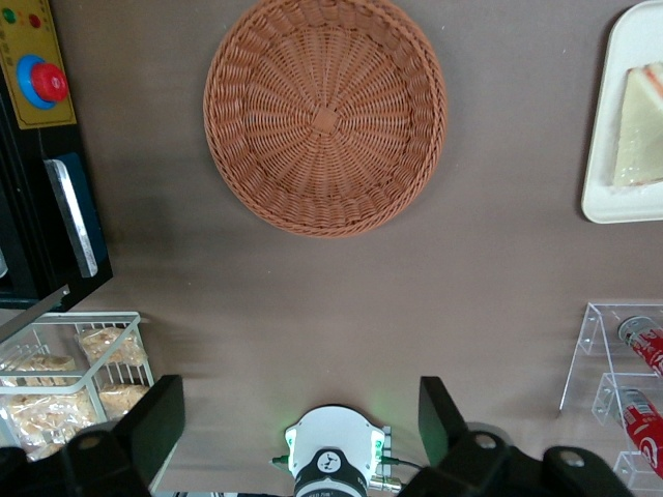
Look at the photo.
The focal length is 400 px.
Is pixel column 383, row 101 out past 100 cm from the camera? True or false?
False
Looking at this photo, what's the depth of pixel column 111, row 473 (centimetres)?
9.2 cm
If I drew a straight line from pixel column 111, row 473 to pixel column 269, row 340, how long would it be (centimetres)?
60.6 cm
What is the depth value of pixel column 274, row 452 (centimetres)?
80.2 cm
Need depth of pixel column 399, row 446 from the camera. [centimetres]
77.3 cm
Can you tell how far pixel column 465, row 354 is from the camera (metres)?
0.674 m
